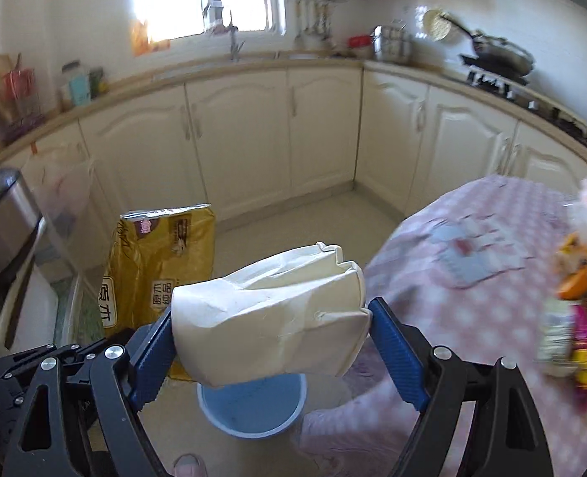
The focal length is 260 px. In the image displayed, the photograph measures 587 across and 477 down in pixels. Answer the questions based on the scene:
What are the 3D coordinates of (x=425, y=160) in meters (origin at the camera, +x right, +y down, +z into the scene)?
(0.583, -0.333, 0.991)

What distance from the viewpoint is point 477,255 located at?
170 mm

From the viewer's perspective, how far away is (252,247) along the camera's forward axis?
120.2 cm

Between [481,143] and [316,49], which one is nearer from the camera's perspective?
[481,143]

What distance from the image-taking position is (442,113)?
81.3cm

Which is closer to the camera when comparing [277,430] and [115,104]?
[277,430]

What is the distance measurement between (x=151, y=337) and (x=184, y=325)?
16 millimetres

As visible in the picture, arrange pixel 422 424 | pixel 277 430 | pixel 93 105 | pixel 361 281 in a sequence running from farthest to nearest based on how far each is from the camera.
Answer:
1. pixel 93 105
2. pixel 277 430
3. pixel 361 281
4. pixel 422 424

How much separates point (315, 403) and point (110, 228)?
1065 mm

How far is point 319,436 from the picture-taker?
22.0 centimetres

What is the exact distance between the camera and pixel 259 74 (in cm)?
87.6

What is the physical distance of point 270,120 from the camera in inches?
40.43

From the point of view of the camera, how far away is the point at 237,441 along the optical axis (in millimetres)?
578

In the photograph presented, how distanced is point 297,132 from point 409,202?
63.7 cm

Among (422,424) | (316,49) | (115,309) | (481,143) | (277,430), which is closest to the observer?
(422,424)

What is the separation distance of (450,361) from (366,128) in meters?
1.359

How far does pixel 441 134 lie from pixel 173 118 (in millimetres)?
1052

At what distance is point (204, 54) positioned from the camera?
3.677 feet

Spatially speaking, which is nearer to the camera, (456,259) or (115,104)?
(456,259)

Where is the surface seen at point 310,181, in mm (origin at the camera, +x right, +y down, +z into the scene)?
(90, -300, 1349)

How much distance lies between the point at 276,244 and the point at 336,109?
720mm

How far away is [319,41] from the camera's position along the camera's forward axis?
1379 mm

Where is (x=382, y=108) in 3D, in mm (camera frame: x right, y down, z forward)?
(437, -618, 1085)
